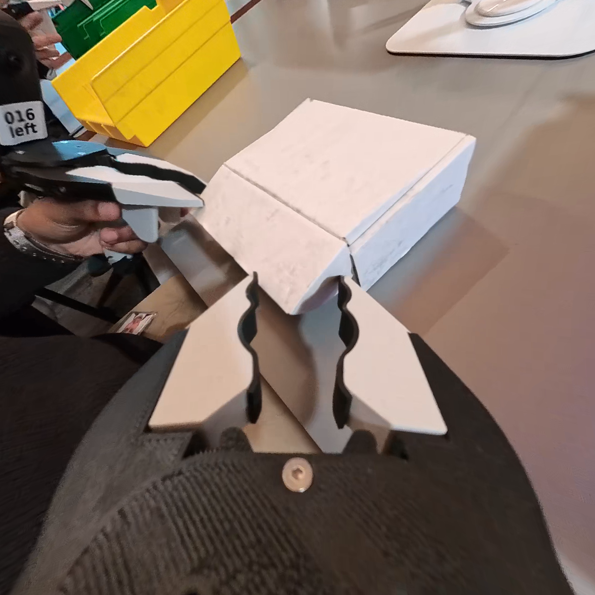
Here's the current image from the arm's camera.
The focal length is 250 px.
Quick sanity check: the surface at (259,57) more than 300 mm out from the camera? yes
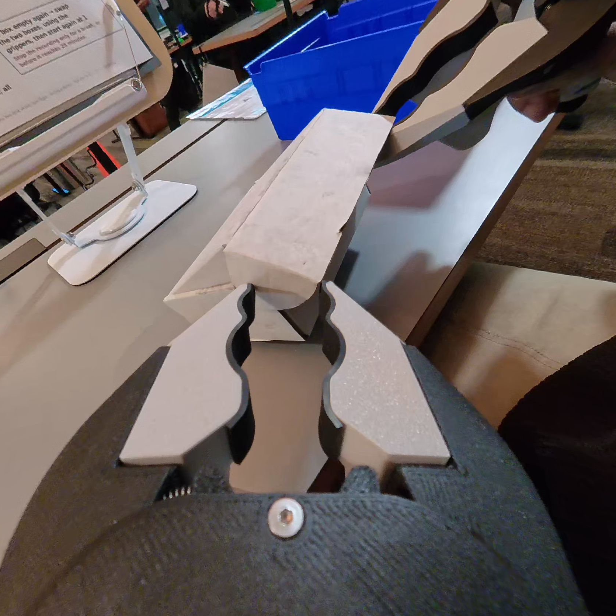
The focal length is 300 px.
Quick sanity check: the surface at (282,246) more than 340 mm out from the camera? no
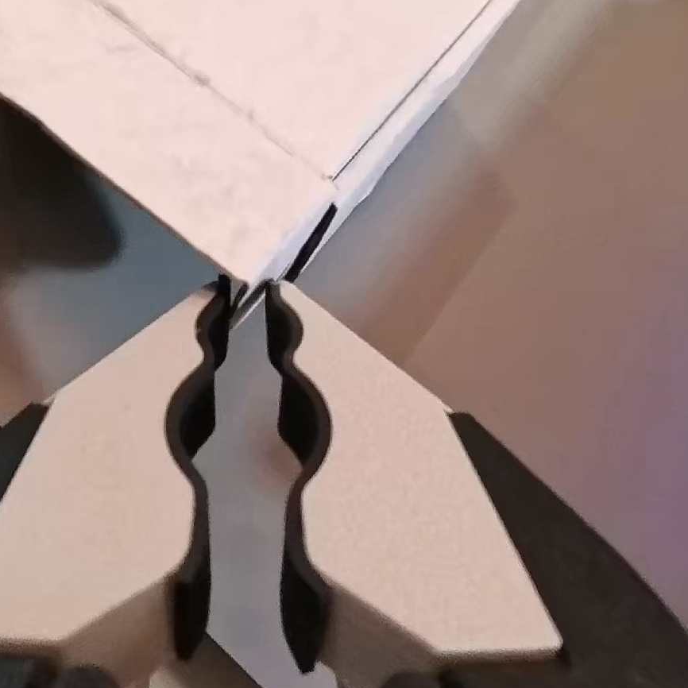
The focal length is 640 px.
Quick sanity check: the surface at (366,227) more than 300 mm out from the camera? no
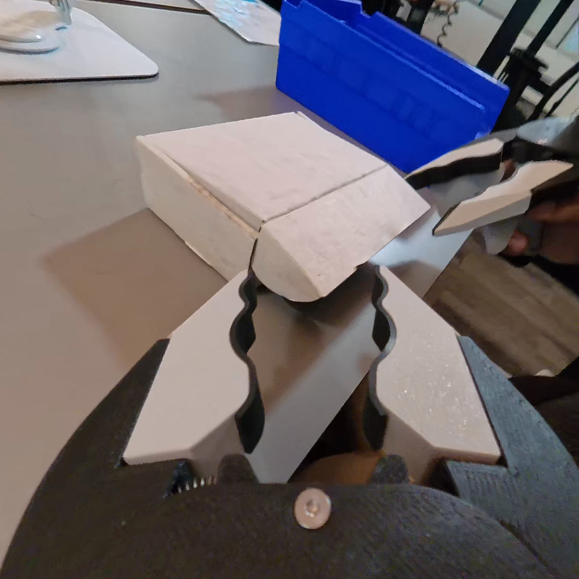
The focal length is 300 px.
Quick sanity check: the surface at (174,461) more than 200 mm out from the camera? no
